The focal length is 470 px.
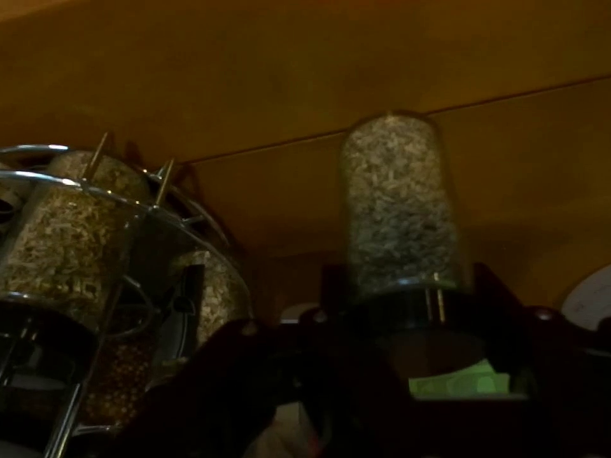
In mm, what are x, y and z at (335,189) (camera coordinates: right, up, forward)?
(15, 20, 237)

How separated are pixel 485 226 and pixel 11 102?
0.237 meters

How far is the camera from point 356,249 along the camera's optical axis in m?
0.161

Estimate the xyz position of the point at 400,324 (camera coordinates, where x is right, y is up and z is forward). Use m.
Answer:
(0.028, -0.028, 0.137)

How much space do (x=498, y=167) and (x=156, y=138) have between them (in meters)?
0.163

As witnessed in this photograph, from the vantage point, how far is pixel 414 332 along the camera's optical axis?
0.443ft

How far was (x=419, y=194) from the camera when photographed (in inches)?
6.54

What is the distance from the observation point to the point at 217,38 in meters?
0.187

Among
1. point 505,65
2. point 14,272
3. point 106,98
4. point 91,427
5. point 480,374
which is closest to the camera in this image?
point 14,272

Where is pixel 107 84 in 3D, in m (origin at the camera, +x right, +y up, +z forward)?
(-0.084, 0.062, 0.203)

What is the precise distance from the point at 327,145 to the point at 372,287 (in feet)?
0.302

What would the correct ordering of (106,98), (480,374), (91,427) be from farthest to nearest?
(480,374) > (91,427) > (106,98)

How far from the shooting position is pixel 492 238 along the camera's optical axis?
257mm

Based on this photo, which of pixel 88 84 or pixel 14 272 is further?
pixel 88 84

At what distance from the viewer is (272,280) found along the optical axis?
0.290 m

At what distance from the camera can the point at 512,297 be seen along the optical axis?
0.446ft

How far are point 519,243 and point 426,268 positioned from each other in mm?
138

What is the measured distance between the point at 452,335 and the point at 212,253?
13.4 centimetres

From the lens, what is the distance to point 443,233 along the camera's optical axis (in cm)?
15.8

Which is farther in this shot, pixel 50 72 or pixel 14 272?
pixel 50 72

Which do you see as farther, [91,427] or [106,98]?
[91,427]

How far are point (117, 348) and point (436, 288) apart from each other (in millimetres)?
185

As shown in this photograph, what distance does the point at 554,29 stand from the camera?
175mm
